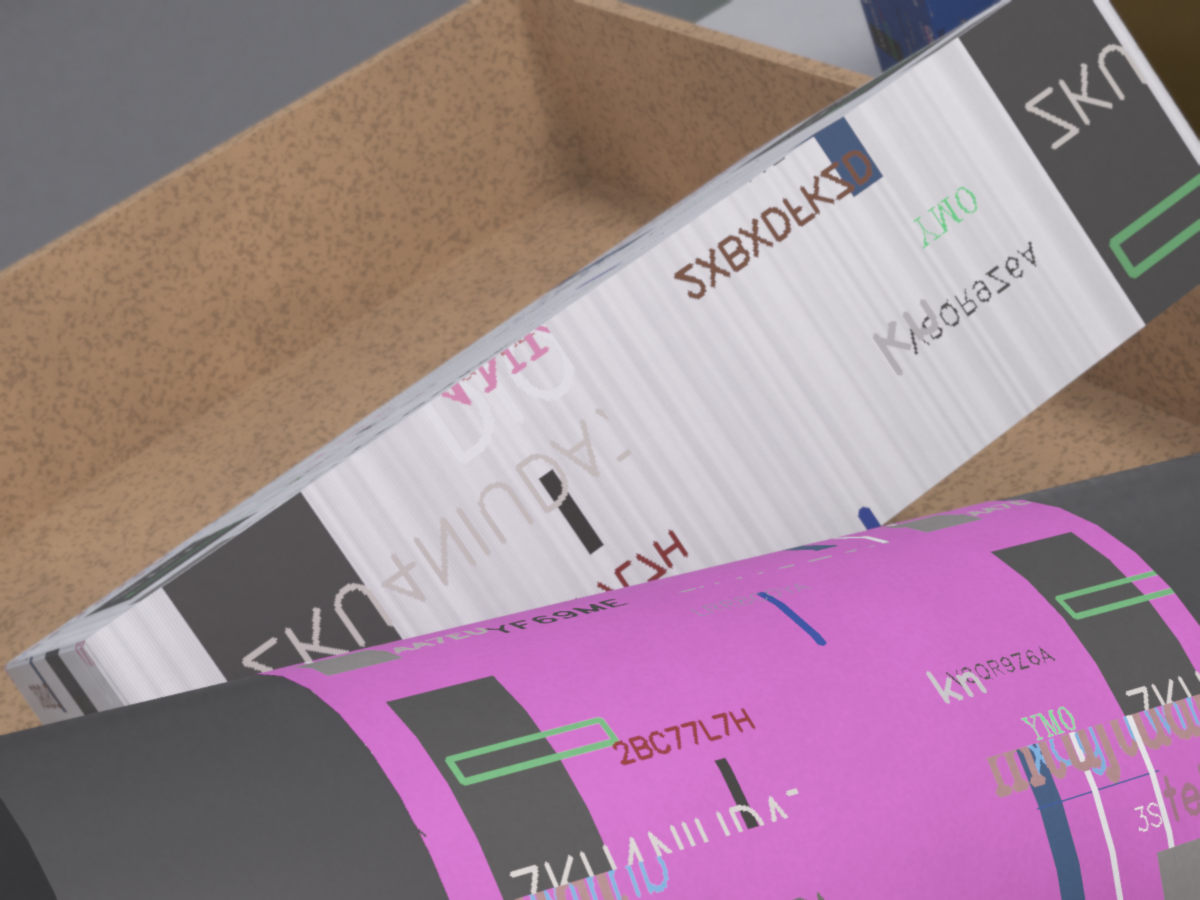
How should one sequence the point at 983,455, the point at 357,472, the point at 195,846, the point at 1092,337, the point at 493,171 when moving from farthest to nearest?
the point at 493,171
the point at 983,455
the point at 1092,337
the point at 357,472
the point at 195,846

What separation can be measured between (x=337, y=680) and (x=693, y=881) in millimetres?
48

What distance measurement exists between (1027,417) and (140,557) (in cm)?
26.0

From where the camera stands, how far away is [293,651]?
403 mm

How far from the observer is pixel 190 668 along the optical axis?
15.66 inches

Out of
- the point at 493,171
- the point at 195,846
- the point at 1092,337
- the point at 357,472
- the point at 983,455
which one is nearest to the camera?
the point at 195,846

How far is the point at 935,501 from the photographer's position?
634 mm

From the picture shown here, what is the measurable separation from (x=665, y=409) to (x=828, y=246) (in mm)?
41

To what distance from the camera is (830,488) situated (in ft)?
1.418

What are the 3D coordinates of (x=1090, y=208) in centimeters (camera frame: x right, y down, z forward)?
(8.6, -4.2, 45.2)

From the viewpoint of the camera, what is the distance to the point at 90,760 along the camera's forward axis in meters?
0.283

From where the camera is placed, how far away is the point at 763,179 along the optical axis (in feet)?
1.425

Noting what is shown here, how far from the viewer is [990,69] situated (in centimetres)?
44.9

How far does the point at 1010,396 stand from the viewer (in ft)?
1.456

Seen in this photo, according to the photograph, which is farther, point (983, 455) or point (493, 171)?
point (493, 171)

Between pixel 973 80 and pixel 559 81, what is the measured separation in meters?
0.394

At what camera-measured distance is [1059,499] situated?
363mm

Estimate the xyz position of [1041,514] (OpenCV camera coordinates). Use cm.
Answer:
(6.1, 0.9, 35.6)

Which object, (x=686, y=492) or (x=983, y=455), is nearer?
(x=686, y=492)

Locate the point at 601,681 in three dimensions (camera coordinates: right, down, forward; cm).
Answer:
(0.0, 2.7, 30.6)

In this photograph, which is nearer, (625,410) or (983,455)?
(625,410)

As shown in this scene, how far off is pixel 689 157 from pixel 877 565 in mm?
454

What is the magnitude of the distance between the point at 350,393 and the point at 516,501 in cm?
37.4
